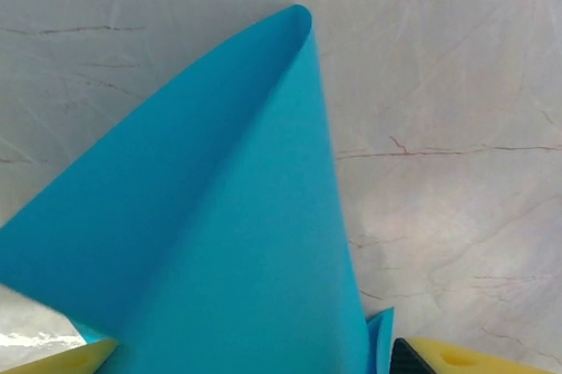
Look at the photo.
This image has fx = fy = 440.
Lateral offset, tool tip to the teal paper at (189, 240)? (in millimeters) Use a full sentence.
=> The left/right gap between the gripper fingers and the teal paper at (189, 240) measures 16 millimeters to the left.
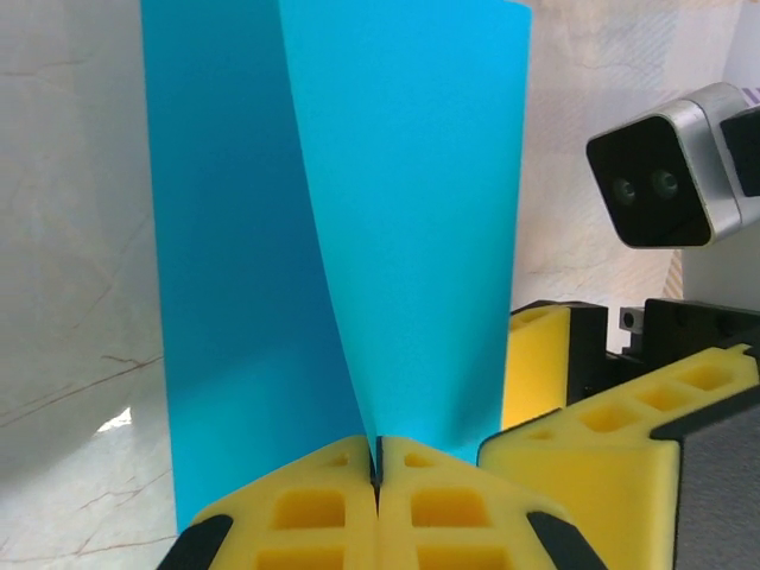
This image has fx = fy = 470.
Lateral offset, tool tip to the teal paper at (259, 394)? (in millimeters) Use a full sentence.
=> The left/right gap between the gripper fingers and the teal paper at (259, 394) measures 28 millimeters to the left.
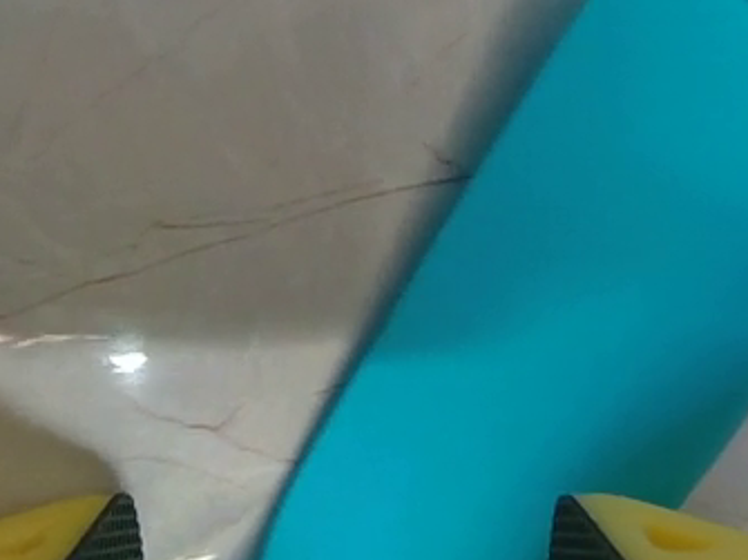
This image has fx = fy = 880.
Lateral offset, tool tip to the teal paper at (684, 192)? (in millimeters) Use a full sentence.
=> The left/right gap between the gripper fingers and the teal paper at (684, 192) measures 50 millimeters to the right.
